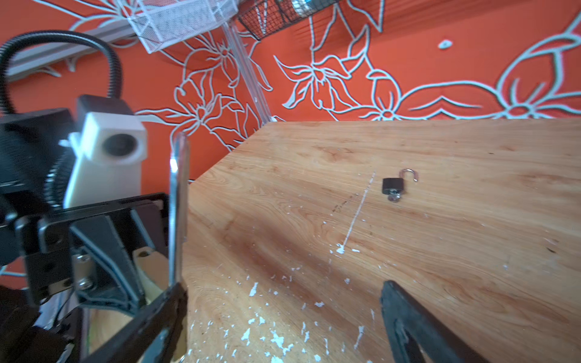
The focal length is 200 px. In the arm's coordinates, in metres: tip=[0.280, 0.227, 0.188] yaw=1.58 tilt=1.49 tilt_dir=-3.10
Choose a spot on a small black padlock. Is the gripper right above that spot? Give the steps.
Small black padlock: pixel (392, 188)
Where the gripper would land: below the image
Error right in the image ~ 0.131 m
Error up in the image ~ 0.218 m
Image right, in the arm's axes = (cos(yaw), sin(yaw)) = (cos(1.58), sin(1.58)) = (-0.009, 1.000)
Image up, in the arm's axes = (-sin(yaw), cos(yaw)) = (-1.000, -0.009)
Move = error right * image right + error up * image up = 0.131 * (-0.009, 1.000) + 0.218 * (-1.000, -0.009) = (-0.219, 0.129) m
Target = tip + move = (0.280, 0.227) + (-0.219, 0.129) = (0.061, 0.356) m
Length of the move = sqrt((-0.219)**2 + 0.129**2) = 0.254 m
Lined up (within 0.02 m)? 0.254 >= 0.02, so no
